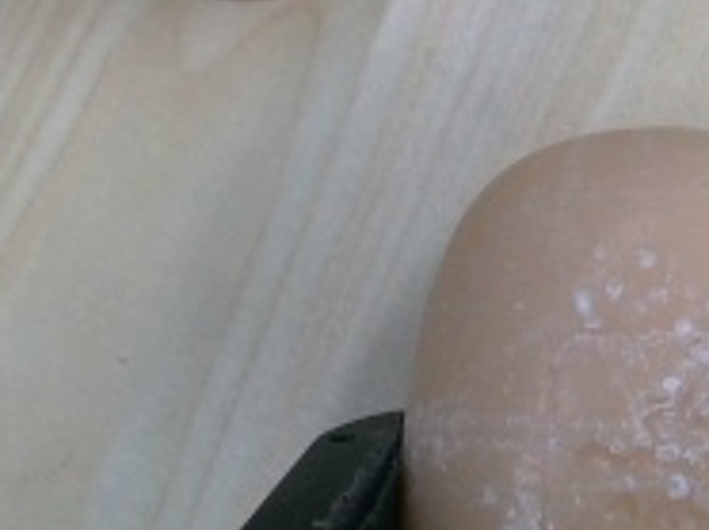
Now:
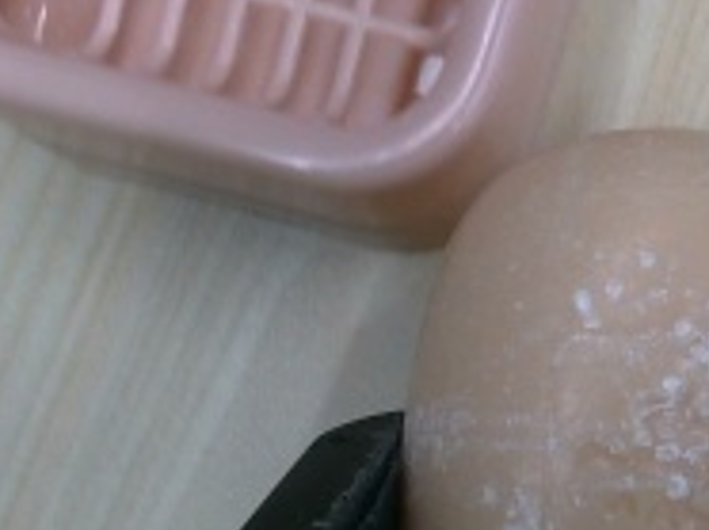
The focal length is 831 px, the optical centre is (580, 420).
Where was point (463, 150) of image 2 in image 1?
out of view
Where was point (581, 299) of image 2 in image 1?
moved
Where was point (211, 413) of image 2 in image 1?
[39, 157]
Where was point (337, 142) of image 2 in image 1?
out of view
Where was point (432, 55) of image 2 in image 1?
out of view
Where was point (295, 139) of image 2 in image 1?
out of view
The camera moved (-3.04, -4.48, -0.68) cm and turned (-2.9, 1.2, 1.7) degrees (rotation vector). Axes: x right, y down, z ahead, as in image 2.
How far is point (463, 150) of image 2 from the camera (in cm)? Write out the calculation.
Same point in image 1: out of view, so can't triangulate
Depth ≈ 10.1 cm
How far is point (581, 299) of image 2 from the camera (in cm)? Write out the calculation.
Same point in image 1: it moved, so can't triangulate
Depth ≈ 7.8 cm
